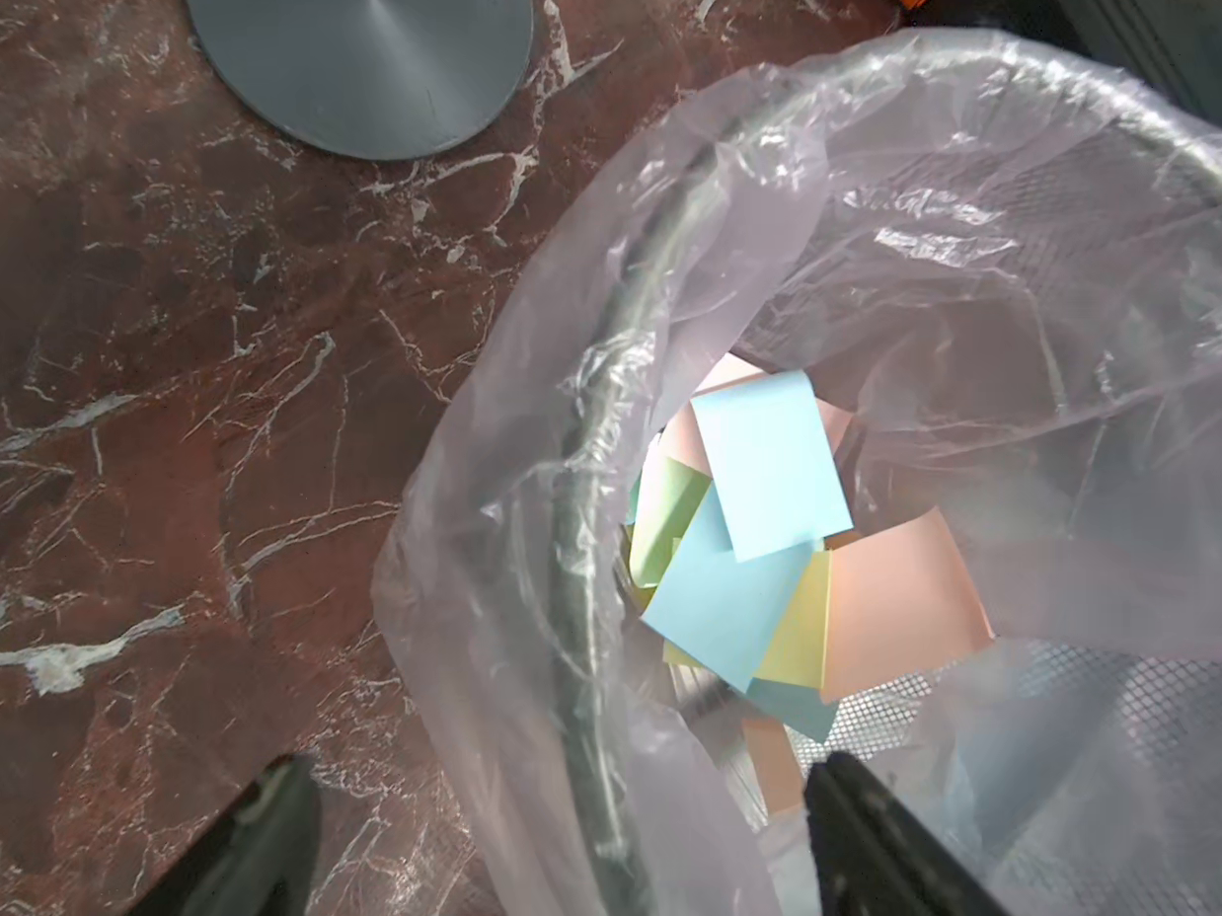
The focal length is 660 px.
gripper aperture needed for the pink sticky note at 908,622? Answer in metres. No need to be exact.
~0.06m
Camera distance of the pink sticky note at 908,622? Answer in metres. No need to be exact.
~0.27m
